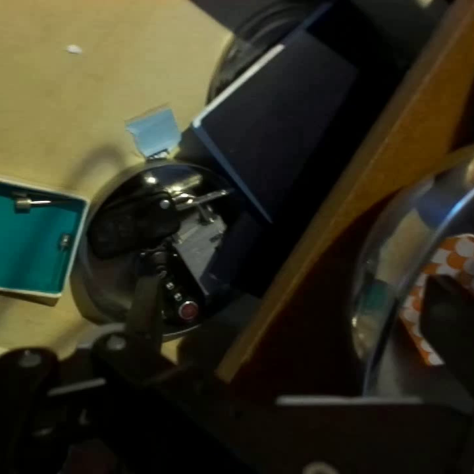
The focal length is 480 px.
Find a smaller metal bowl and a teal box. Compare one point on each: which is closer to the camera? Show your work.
Smaller metal bowl: pixel (93, 292), depth ≈ 34.7 cm
Teal box: pixel (13, 241), depth ≈ 31.4 cm
Comparison: 31.4 < 34.7
Answer: teal box
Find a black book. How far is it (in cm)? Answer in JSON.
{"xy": [278, 126], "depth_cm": 31.9}
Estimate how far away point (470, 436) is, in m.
0.08
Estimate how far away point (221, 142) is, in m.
0.31
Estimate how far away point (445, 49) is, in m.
0.22
